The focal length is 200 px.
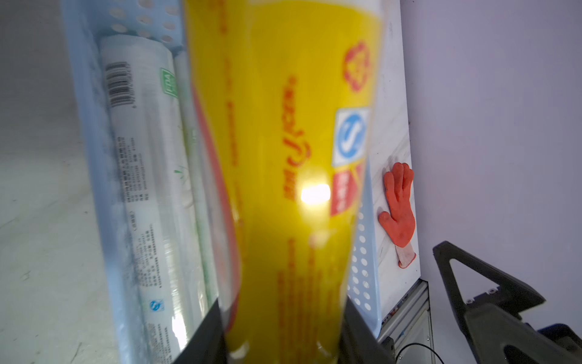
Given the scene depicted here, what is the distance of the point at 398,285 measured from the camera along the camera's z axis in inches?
18.58

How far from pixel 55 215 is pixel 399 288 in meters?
0.582

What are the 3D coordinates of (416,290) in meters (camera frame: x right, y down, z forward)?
(0.341, 0.275, 0.539)

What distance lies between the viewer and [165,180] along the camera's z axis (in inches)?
6.22

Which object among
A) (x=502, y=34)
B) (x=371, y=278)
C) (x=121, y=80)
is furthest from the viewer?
(x=502, y=34)

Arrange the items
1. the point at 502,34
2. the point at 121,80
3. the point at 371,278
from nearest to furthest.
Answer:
1. the point at 121,80
2. the point at 371,278
3. the point at 502,34

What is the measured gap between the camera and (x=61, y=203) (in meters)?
0.152

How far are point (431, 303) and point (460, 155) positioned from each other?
39.0 centimetres

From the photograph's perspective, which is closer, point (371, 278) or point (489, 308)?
point (489, 308)

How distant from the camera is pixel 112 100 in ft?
0.515

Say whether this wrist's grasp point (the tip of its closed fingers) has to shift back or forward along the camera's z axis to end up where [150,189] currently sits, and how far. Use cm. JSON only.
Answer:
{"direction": "forward", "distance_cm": 5.9}

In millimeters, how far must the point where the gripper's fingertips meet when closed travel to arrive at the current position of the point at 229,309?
42

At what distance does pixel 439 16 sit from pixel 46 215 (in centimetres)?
72.8

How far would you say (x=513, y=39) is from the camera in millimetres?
390

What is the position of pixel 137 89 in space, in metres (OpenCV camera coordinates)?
(-0.115, -0.064, 0.157)

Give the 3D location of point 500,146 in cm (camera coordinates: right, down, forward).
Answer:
(43.8, -6.2, 41.8)

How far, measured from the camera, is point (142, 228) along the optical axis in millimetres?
155

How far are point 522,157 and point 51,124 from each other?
2.221 feet

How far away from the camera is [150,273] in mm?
156

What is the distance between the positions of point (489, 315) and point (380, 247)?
1.059ft

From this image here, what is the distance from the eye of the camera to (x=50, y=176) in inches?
5.86

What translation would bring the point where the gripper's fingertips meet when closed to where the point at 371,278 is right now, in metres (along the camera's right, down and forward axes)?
(0.112, 0.072, 0.174)

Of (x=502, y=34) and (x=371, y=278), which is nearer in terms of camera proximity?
(x=371, y=278)

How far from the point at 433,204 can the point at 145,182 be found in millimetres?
611

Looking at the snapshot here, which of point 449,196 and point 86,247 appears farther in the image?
point 449,196

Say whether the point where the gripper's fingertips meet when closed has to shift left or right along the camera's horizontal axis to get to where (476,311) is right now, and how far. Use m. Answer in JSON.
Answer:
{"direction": "right", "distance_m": 0.112}

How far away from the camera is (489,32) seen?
0.413 meters
